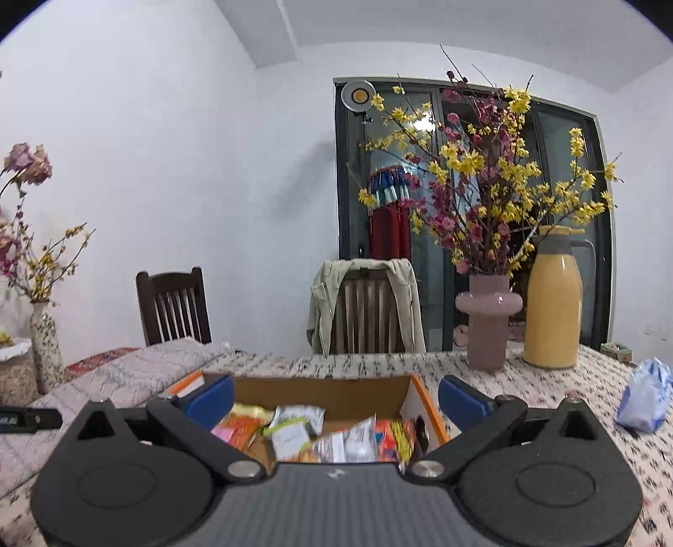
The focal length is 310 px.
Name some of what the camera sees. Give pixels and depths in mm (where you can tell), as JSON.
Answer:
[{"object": "yellow jug", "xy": [553, 312], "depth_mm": 555}, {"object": "blue-white bag", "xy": [645, 396]}]

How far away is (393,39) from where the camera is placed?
180.4 cm

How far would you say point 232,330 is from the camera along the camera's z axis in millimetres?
1675

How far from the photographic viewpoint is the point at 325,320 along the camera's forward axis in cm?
148.9

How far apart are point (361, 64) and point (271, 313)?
1.997m

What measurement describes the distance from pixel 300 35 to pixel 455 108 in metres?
1.360

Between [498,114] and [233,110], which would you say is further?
[233,110]

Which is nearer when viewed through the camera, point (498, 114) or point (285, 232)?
point (498, 114)

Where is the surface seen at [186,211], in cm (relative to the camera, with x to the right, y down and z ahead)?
(-66.8, -40.3, 121.8)

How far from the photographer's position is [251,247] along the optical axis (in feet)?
6.394

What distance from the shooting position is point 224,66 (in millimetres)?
1395

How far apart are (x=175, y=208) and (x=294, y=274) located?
3.260 ft

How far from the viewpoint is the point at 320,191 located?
2005 millimetres

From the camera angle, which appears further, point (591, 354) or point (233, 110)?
point (233, 110)

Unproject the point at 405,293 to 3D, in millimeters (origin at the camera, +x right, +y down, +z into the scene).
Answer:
(311, -45, 1427)

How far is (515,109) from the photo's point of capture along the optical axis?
0.427 m

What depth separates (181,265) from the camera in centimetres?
119.8

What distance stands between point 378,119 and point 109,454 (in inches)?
95.85
